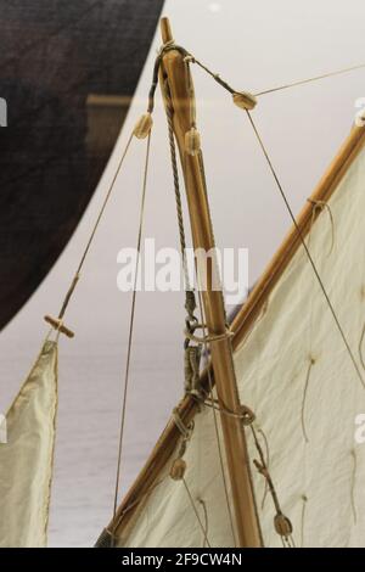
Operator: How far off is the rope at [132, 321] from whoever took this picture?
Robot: 30.1 inches
